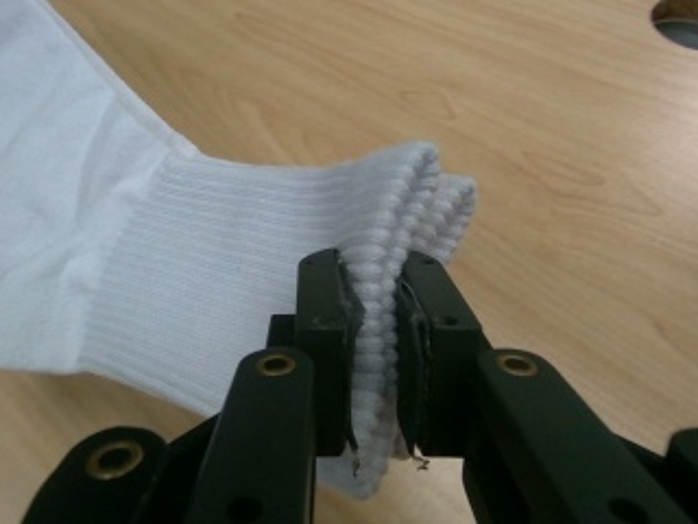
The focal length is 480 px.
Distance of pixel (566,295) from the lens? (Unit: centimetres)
Approx. 18.9cm.
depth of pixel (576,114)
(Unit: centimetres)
Approx. 23.3cm.
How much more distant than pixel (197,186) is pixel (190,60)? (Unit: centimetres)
Approx. 11.5cm.
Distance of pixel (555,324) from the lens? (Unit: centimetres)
Approx. 18.4cm.
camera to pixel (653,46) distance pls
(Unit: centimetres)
Approx. 25.3cm.
